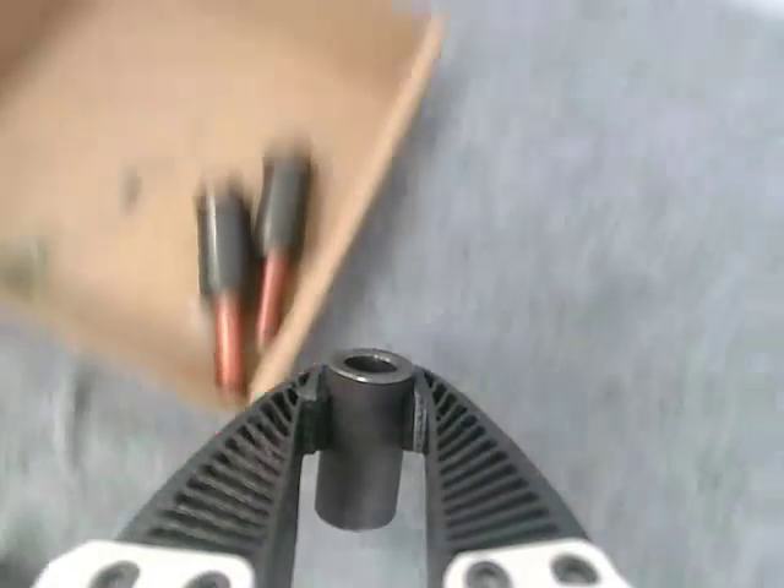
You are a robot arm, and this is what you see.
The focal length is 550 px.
<question>What's the physical length of the black sleeve?</question>
<answer>around 1.5 in</answer>
<question>Looking at the picture, what's the actual width of the black sleeve?</question>
<answer>That'd be about 0.7 in.</answer>
<question>How far away from the viewer does the black sleeve sit?</question>
<answer>It's 4.4 in away.</answer>
<question>Checking: how far is the cardboard box from my camera right now?</question>
<answer>Around 9.3 in.</answer>
